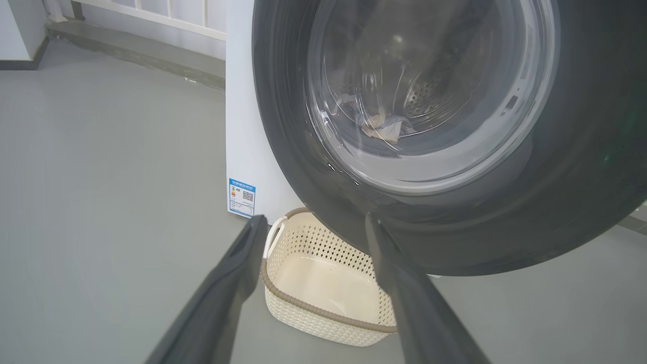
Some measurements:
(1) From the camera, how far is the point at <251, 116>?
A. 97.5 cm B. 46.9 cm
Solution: B.
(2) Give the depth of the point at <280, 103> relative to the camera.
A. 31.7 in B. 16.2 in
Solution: B.
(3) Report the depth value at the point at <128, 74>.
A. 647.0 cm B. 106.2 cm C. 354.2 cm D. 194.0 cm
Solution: B.
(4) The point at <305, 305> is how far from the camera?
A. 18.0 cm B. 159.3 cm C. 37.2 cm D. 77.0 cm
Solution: C.
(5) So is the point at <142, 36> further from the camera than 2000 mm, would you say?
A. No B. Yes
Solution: A.
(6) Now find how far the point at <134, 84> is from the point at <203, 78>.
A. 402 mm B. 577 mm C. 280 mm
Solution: C.
